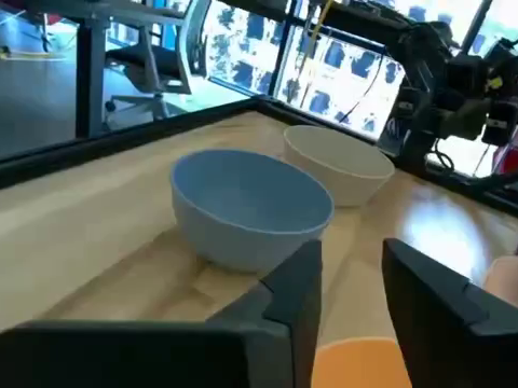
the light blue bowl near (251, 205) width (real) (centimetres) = 12.2
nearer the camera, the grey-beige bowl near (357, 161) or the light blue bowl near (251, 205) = light blue bowl
